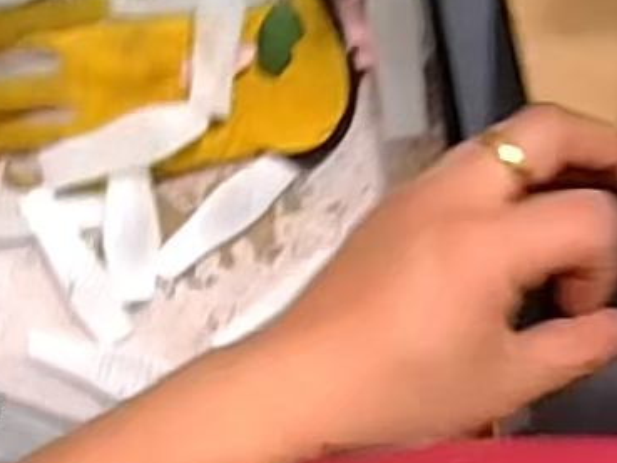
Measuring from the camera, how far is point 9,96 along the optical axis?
19.93 inches

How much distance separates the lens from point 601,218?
0.294 m

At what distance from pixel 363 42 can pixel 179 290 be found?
0.515ft

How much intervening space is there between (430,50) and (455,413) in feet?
0.839

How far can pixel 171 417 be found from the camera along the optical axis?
301 mm

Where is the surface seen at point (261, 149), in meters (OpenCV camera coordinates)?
(-0.024, -0.041, 0.512)

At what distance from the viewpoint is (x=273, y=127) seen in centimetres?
51.4

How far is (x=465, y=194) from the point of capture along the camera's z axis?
0.300m

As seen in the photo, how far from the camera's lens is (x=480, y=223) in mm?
289

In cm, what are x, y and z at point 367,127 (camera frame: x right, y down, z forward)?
(2.9, -5.3, 52.1)

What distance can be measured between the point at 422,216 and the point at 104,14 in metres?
0.259

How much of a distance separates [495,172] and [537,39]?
0.294 ft

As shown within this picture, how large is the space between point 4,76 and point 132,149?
7.5 centimetres

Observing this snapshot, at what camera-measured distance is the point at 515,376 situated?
306 mm

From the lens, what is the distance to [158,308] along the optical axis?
529 millimetres

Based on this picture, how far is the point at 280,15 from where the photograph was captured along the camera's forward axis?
50.6 centimetres

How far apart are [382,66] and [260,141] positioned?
0.071 metres

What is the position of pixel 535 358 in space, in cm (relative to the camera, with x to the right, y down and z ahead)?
(6.6, 3.7, 31.0)
